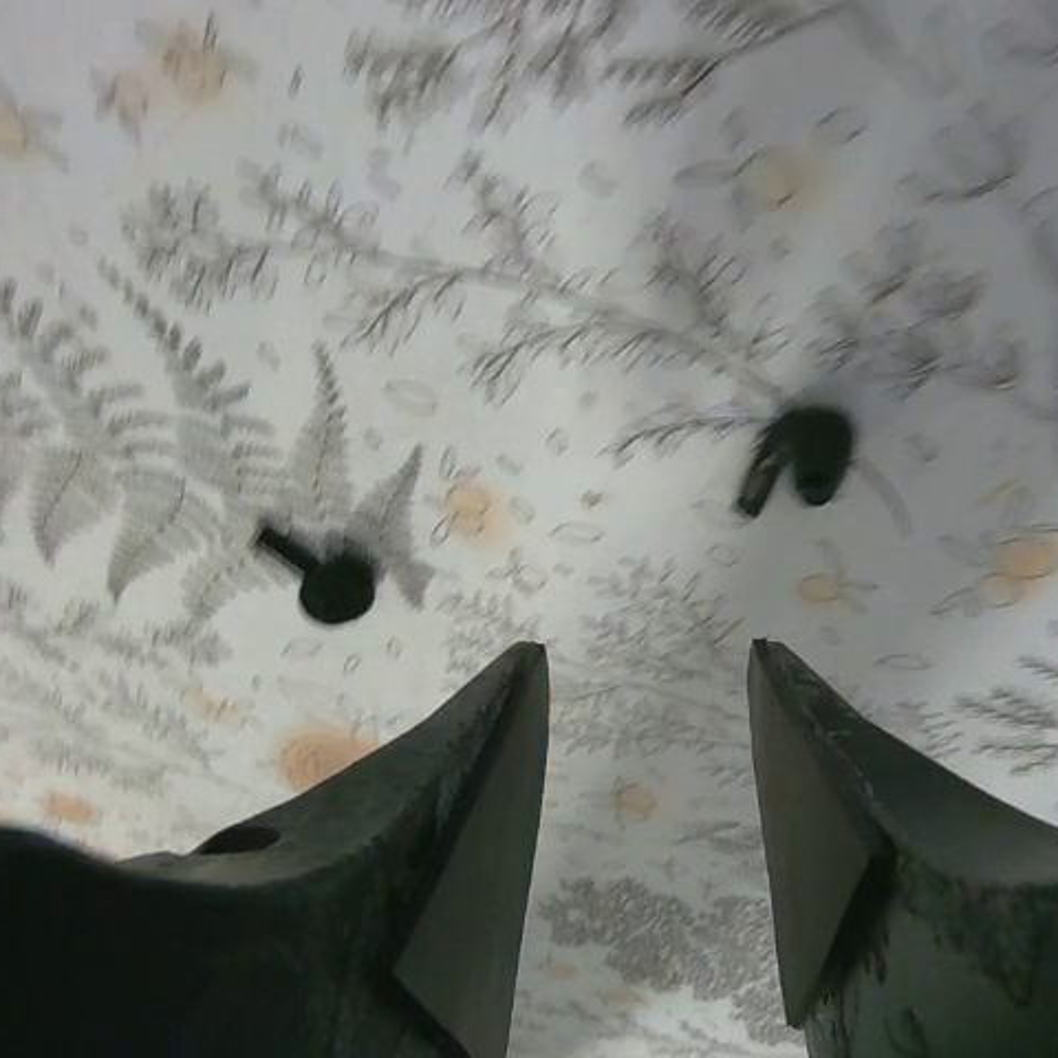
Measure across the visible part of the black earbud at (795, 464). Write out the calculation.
True span: about 1.7 cm
Endpoints: (757, 450), (841, 482)
Apparent span = sqrt((841 - 757)^2 + (482 - 450)^2) = 90 px
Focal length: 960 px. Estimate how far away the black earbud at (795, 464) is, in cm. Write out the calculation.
Distance = focal length * true span / apparent span = 960 * 1.7 / 90 = 18.1 cm
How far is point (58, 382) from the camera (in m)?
0.20
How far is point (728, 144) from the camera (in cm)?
15.0
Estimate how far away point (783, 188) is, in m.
0.15
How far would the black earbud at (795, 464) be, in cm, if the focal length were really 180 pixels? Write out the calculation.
Distance = focal length * true span / apparent span = 180 * 1.7 / 90 = 3.4 cm
